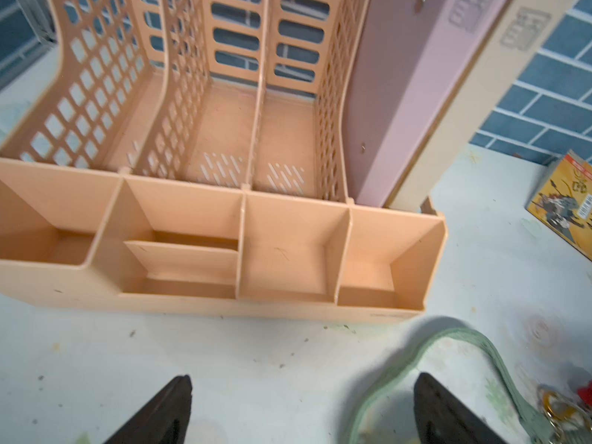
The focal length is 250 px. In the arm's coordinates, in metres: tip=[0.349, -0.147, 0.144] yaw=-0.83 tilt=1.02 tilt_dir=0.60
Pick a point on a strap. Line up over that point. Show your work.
Strap: pixel (537, 424)
Going straight down, the gripper lands at: (264, 388)
Error right in the image ≈ 0.264 m
Error up in the image ≈ -0.027 m
Image right, in the arm's axes = (cos(yaw), sin(yaw)) = (cos(-0.83), sin(-0.83)) = (0.675, -0.738)
Image up, in the arm's axes = (-sin(yaw), cos(yaw)) = (0.738, 0.675)
Move = error right × image right + error up × image up = 0.264 × (0.675, -0.738) + (-0.027) × (0.738, 0.675) = (0.158, -0.213) m
Target = tip + move = (0.349, -0.147) + (0.158, -0.213) = (0.507, -0.360) m
Distance to move = √(0.158² + (-0.213)²) = 0.265 m
Lined up before the move (within 0.02 m)? 0.265 ≥ 0.02, so no
